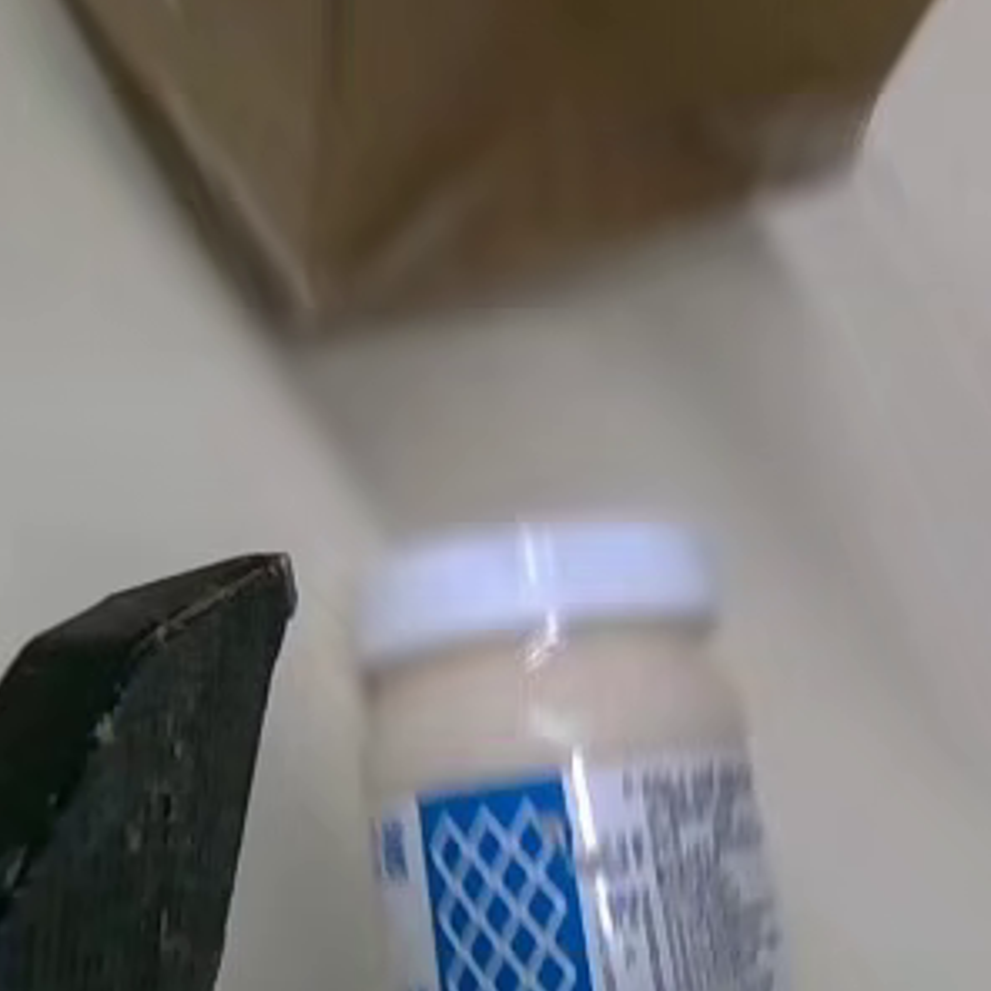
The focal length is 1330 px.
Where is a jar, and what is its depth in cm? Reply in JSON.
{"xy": [574, 878], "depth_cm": 13.4}
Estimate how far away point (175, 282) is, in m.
0.218
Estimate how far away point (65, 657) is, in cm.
7.6
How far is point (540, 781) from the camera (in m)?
0.135
